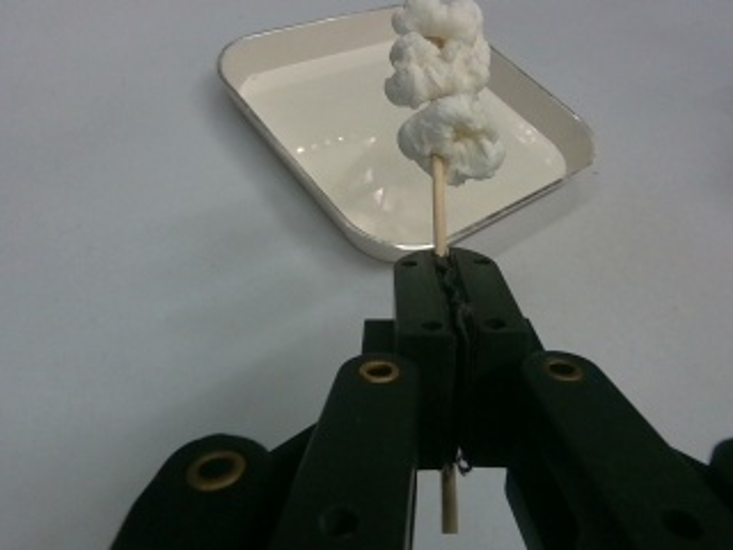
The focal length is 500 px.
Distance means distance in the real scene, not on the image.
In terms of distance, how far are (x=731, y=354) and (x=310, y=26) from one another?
0.26 meters

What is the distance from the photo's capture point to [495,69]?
11.03 inches

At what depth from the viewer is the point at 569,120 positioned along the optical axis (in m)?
0.26

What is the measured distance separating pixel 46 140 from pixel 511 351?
220 millimetres

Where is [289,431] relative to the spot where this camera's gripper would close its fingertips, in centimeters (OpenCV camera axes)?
(-4.0, 4.3, 4.8)

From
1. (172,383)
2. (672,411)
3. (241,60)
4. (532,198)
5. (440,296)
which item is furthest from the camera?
(241,60)

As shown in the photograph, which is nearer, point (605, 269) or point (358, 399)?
point (358, 399)

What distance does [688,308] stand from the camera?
0.707ft

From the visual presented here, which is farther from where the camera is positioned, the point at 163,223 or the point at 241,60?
the point at 241,60

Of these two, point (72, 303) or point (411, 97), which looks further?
point (72, 303)

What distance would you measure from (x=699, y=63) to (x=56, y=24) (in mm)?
419

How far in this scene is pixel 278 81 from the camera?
258 millimetres

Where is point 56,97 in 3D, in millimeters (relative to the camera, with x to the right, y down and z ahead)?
(-140, -80, 231)

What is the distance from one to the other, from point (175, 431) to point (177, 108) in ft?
0.51

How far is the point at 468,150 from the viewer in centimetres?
10.1

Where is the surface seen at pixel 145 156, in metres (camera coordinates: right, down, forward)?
(-0.094, -0.051, 0.218)

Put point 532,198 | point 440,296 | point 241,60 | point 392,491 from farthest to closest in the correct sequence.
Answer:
point 241,60, point 532,198, point 440,296, point 392,491

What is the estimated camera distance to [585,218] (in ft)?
0.78

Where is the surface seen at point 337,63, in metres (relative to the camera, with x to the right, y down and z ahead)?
(-0.015, -0.117, 0.276)

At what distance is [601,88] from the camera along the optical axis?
0.31m

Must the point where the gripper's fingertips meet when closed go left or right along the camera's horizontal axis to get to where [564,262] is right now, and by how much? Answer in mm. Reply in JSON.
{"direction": "right", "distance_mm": 74}

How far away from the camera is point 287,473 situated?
0.207 ft

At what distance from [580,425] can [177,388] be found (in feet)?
0.45

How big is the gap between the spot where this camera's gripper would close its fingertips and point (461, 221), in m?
0.12

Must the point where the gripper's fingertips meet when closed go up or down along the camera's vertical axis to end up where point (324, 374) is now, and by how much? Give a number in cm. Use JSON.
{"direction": "down", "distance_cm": 2.7}

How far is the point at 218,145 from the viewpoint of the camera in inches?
9.01

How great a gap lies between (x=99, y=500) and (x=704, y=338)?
0.767 ft
